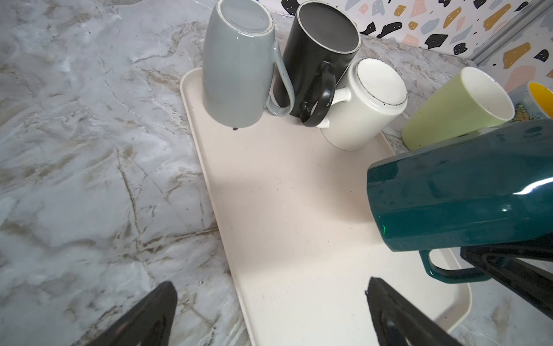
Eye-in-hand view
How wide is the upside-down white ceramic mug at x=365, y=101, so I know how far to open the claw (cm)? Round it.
7 cm
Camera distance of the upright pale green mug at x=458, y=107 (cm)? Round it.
24 cm
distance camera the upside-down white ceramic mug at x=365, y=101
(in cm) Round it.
21 cm
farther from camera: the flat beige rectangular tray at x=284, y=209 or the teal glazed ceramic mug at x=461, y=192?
The flat beige rectangular tray
